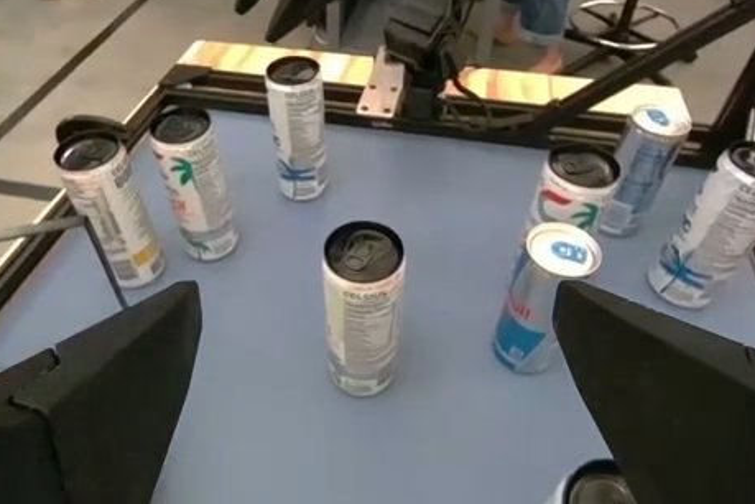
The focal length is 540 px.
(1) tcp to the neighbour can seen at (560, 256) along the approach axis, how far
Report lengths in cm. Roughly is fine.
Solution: ~24 cm
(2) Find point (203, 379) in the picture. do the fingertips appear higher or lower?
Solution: higher
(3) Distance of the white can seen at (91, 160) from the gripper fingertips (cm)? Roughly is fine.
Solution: ~39 cm
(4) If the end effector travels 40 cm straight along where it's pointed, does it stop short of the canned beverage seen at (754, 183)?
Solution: no
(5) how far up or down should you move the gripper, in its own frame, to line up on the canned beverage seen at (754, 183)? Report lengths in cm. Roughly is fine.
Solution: 6 cm down
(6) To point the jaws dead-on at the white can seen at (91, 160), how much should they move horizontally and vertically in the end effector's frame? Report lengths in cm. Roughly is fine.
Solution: 21 cm to the left, 5 cm down
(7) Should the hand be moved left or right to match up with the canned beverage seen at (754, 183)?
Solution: right
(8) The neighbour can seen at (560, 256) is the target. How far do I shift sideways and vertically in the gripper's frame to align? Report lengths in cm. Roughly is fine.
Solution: 15 cm to the right, 10 cm down
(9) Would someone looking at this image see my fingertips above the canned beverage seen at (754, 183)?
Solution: no
